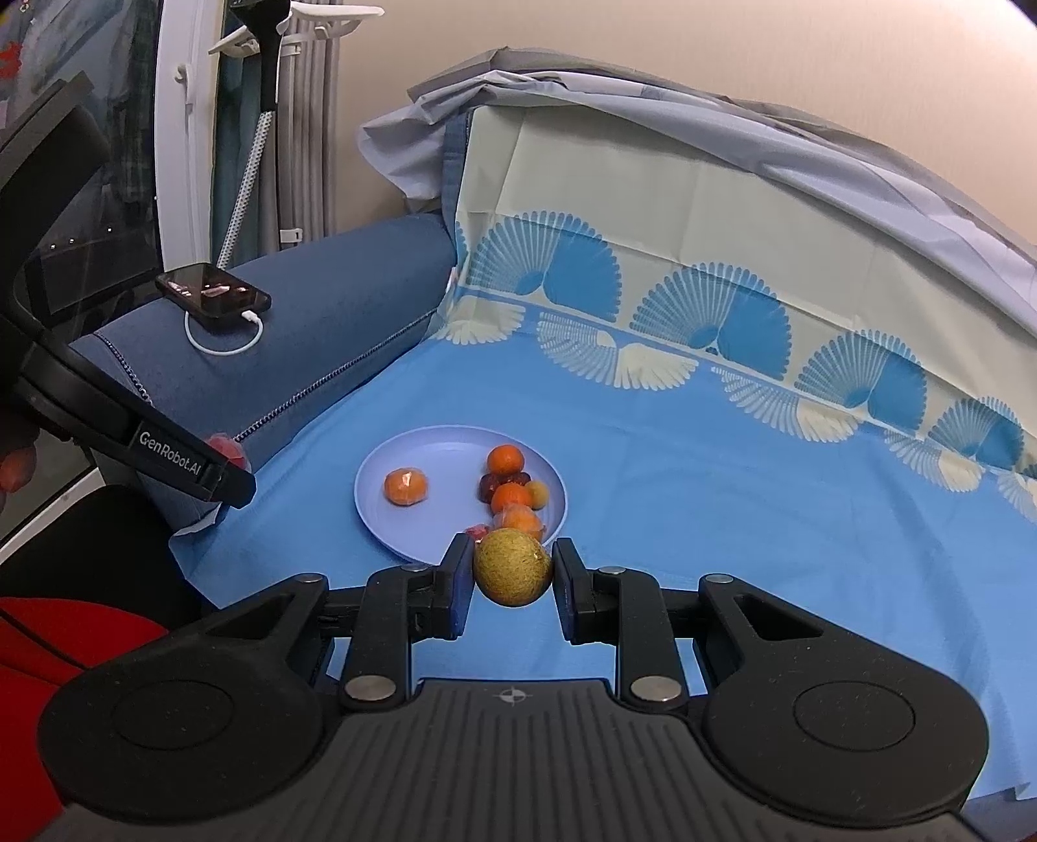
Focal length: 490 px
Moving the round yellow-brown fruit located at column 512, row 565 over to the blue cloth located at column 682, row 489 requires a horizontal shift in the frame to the right.
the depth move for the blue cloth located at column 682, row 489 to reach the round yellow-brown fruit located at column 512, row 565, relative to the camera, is closer
